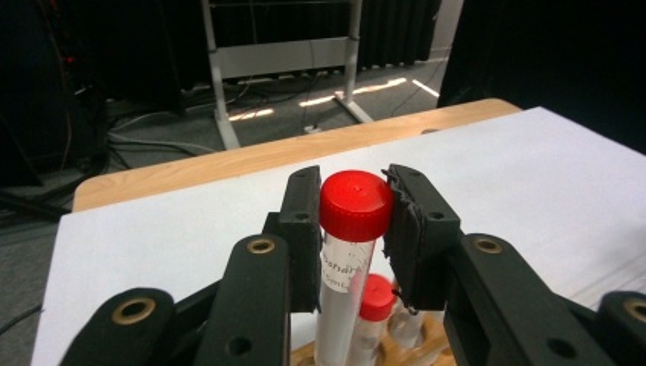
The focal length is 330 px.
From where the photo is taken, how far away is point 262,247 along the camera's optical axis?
2.81 inches

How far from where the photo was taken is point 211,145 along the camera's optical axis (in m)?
1.632

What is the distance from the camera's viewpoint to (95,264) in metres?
0.318

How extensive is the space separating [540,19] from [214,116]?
1.563 meters

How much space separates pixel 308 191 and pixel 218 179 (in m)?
0.396

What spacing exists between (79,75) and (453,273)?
6.561 feet

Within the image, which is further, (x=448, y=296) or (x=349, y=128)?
(x=349, y=128)

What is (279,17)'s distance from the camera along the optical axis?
1931 mm

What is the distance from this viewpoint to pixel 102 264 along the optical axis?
1.046 feet

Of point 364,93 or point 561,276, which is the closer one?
point 561,276

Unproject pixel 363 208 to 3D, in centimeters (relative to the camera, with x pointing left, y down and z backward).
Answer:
(-1.1, 0.7, -9.0)

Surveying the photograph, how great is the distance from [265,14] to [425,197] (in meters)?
2.072

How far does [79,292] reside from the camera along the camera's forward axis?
295mm

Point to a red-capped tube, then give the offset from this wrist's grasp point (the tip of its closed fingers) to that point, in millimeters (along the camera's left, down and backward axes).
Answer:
[351, 252], offset (1, 13, 17)

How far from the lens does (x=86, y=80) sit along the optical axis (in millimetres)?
1576

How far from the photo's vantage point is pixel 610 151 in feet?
1.726

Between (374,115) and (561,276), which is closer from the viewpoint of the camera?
(561,276)

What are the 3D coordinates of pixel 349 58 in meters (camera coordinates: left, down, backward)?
(-0.143, -0.683, -1.806)
